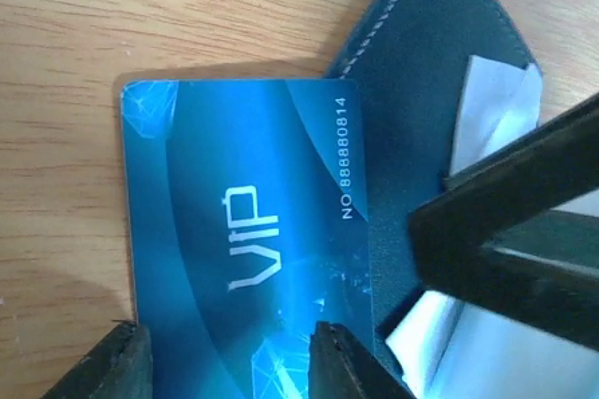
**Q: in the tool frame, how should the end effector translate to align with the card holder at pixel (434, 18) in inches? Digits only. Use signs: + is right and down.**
[+2.0, -1.9]

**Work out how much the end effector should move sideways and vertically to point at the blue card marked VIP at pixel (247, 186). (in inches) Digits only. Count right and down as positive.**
[+0.1, -0.9]

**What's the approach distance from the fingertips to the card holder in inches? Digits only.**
2.7

